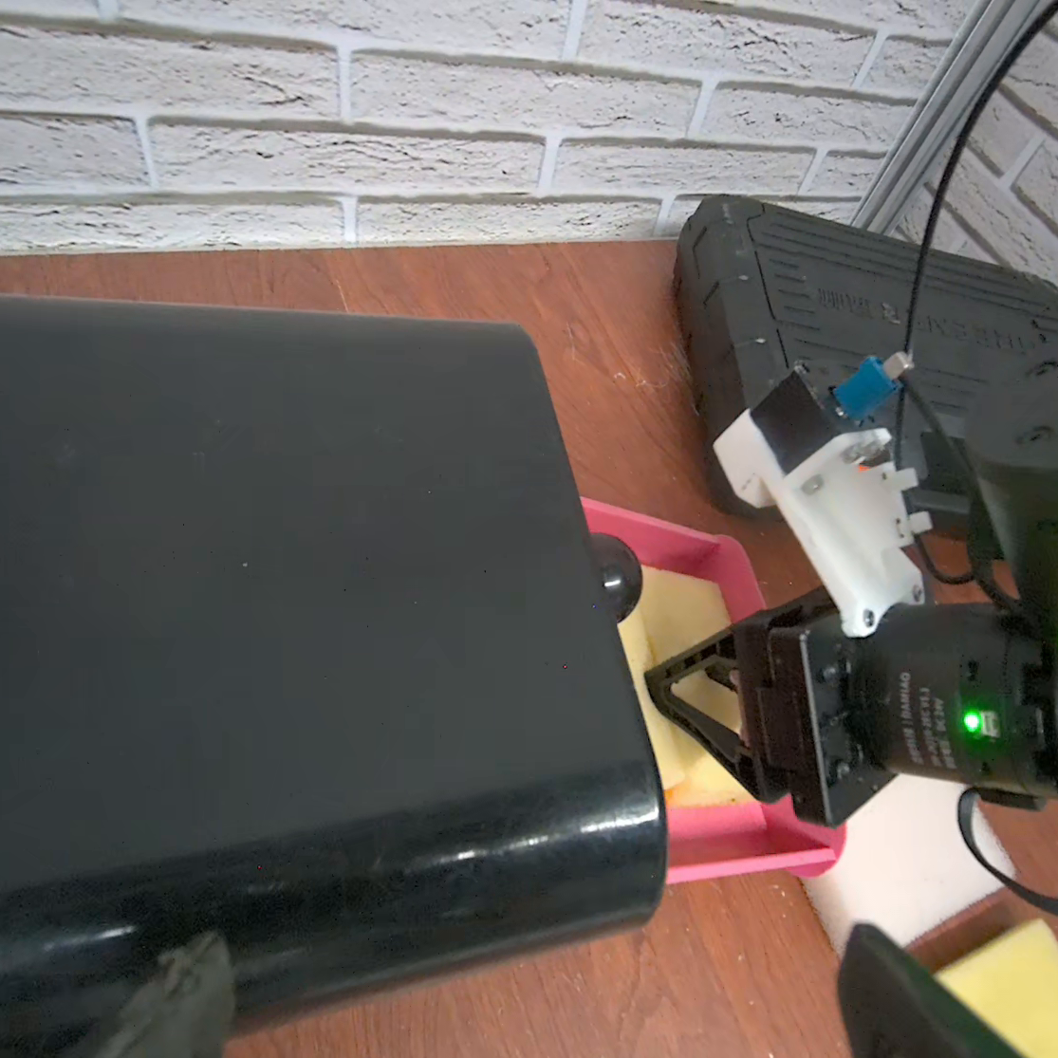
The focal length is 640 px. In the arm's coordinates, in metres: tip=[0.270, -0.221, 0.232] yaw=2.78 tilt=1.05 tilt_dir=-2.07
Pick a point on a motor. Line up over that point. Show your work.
Motor: at (946, 719)
Going straight down, the gripper lands at: (487, 972)
Error right in the picture ≈ 0.151 m
Error up in the picture ≈ 0.071 m
Picture right, in the arm's axes = (cos(yaw), sin(yaw)) = (cos(2.78), sin(2.78)) = (-0.935, 0.354)
Picture up, in the arm's axes = (-sin(yaw), cos(yaw)) = (-0.354, -0.935)
Move = error right * picture right + error up * picture up = 0.151 * (-0.935, 0.354) + 0.071 * (-0.354, -0.935) = (-0.166, -0.013) m
New position = tip + move = (0.270, -0.221) + (-0.166, -0.013) = (0.104, -0.234) m
Length of the move = sqrt((-0.166)^2 + (-0.013)^2) = 0.167 m
Lined up already (within 0.02 m)? 0.167 >= 0.02, so no
